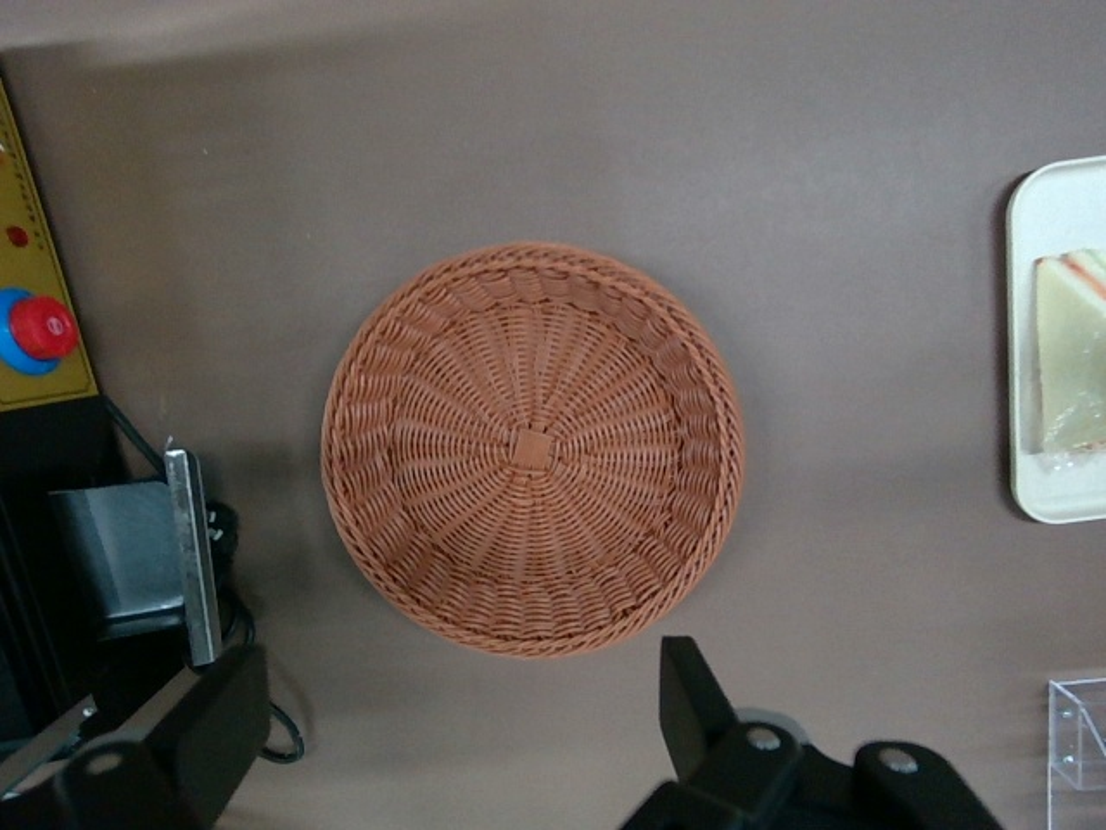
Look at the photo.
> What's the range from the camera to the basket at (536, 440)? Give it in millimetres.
506
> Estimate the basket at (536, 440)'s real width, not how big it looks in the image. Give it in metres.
0.288
